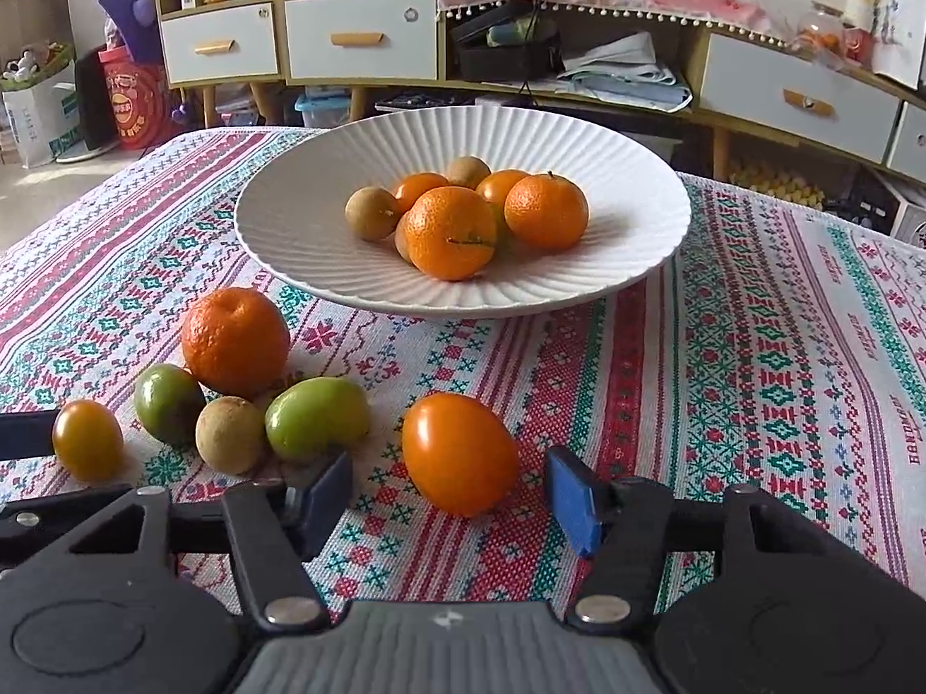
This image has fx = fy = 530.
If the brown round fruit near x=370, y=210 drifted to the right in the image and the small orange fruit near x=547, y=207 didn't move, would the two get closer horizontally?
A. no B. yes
B

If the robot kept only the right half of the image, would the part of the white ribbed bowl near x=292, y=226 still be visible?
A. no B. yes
A

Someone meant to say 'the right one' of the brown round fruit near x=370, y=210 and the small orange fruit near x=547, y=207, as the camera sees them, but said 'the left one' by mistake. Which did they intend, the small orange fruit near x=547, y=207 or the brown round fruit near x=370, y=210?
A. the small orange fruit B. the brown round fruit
A

